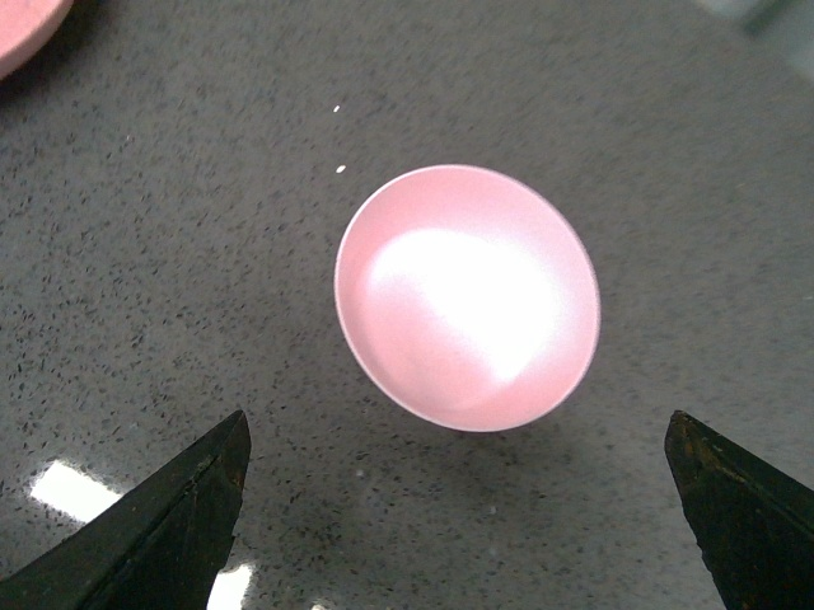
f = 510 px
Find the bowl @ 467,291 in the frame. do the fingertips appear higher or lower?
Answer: Lower.
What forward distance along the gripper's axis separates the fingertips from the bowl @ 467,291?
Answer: ~15.8cm.
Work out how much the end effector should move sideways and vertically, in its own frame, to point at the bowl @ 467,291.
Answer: 2.3cm right, 5.4cm down.
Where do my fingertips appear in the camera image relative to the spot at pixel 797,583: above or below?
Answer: Above.
